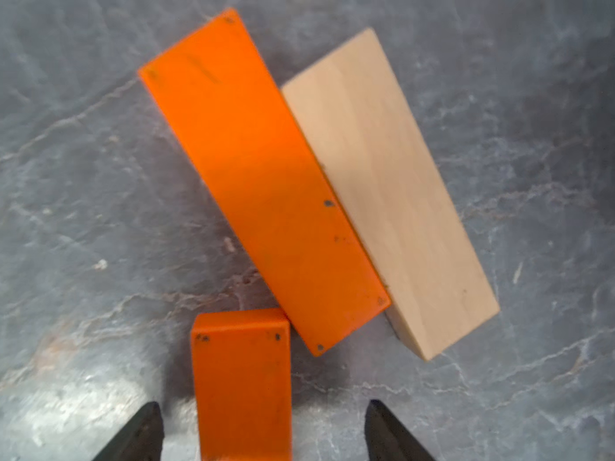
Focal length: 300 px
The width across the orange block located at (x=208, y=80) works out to 1.2 in.
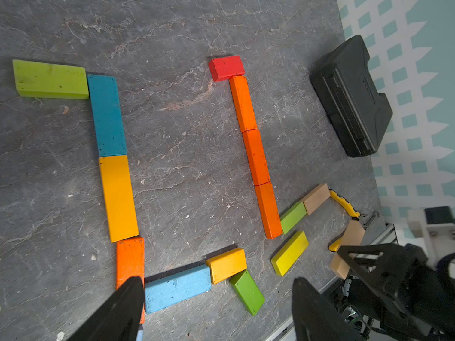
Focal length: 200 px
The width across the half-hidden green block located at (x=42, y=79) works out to 1.3 in.
